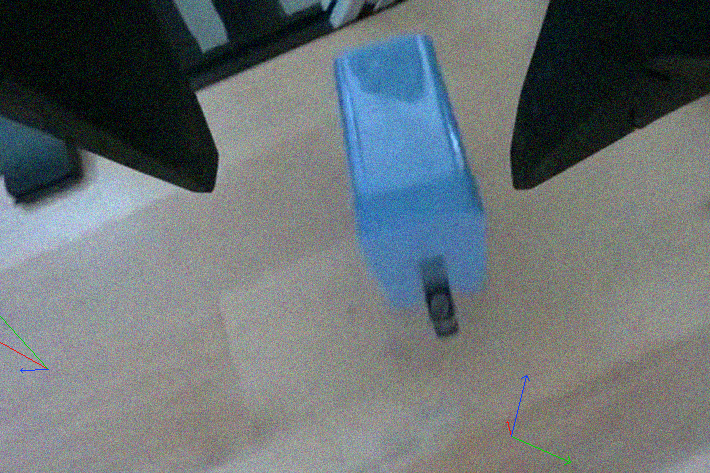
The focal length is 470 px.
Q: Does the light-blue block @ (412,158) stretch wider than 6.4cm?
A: No.
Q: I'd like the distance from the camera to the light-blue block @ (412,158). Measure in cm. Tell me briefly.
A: 11.3cm, roughly.
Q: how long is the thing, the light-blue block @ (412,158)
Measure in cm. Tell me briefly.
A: It's 8.5cm long.
